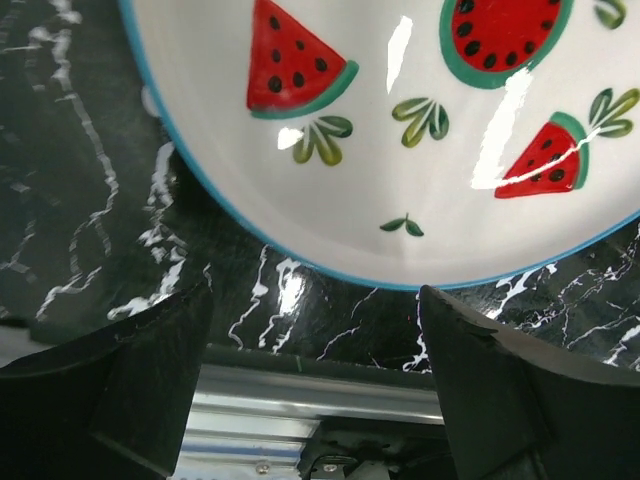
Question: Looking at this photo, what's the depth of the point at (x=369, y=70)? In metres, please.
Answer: 0.122 m.

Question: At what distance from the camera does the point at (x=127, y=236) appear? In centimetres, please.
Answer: Depth: 15.7 cm.

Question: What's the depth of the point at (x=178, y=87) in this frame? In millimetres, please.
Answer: Close to 111 mm.

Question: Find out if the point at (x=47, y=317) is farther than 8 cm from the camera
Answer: Yes.

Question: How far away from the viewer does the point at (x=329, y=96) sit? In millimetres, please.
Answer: It's about 125 mm away.

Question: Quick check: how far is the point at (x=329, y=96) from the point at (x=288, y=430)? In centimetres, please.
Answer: Best guess: 22.2 cm.

